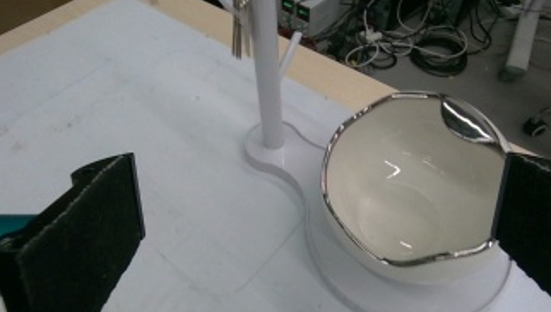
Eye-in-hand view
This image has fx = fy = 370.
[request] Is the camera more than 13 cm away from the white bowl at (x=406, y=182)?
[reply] Yes
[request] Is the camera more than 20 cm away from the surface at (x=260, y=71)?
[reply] Yes
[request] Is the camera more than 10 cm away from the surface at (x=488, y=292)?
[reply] Yes
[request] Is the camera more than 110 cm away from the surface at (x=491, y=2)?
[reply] Yes
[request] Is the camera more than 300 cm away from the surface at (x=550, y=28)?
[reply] No
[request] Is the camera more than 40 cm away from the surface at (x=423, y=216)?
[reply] No
